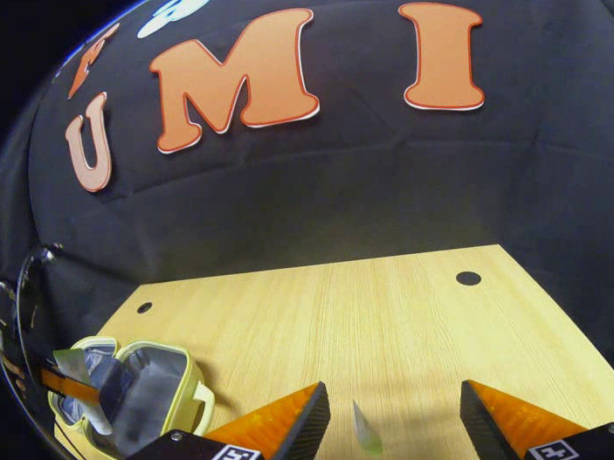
I'm checking: the counter seen at 385,312 further than 0.25m from the camera?
yes
Check if the tube seen at 367,429 is closer to camera than the spot at 428,190.
yes
how far is the counter seen at 385,312 from the tube seen at 367,429 in real life
The straight-line distance between the tube seen at 367,429 and the counter seen at 385,312 is 0.244m.
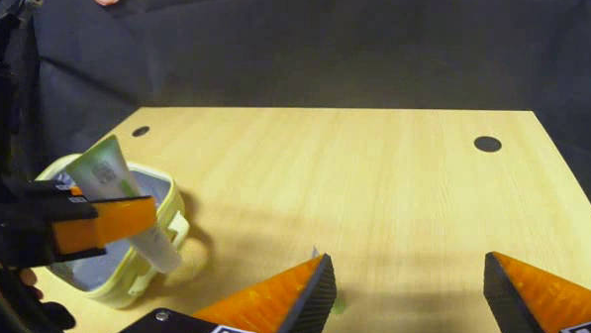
I'm checking: the spot at 320,26 further than 0.2m from the camera?
yes
Check if the spot at 432,21 is closer to camera than the spot at 163,287.
no
how far is the spot at 432,21 from the spot at 163,287 in real life
The straight-line distance between the spot at 163,287 and the spot at 432,21 is 0.645m.
